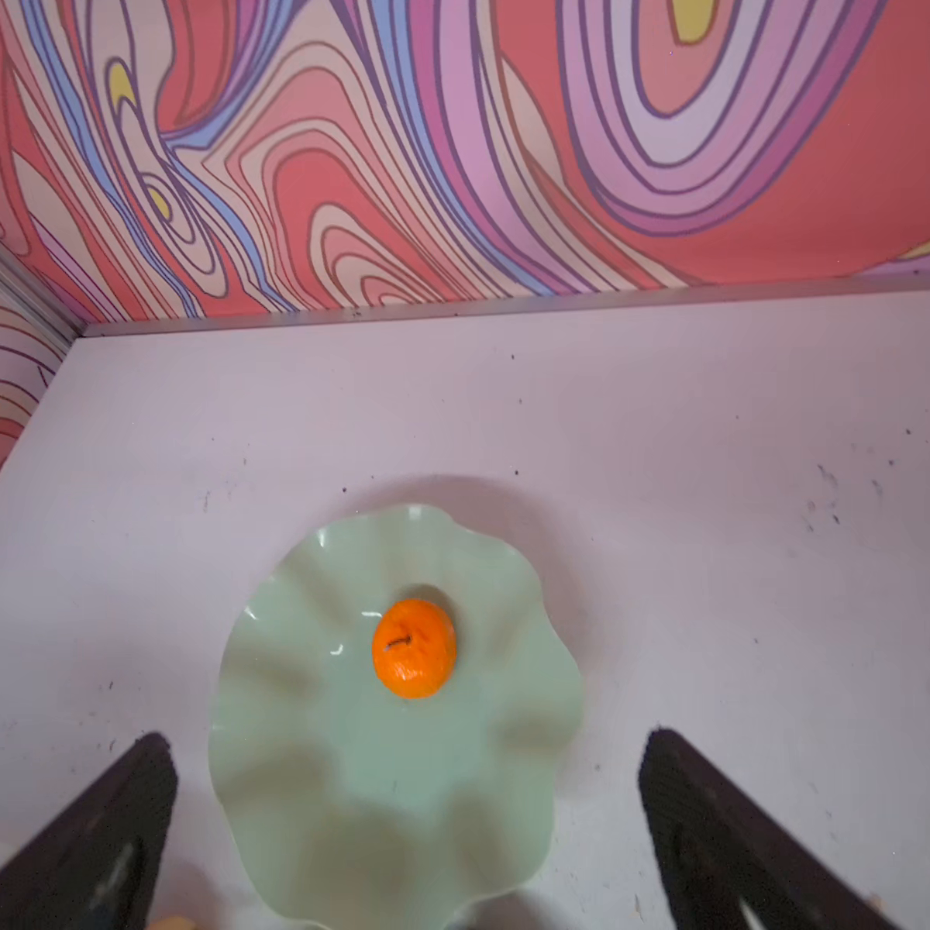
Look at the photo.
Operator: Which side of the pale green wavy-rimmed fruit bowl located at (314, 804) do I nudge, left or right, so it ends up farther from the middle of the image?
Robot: Right.
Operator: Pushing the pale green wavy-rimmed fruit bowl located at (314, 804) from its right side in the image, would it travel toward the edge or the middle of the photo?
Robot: The edge.
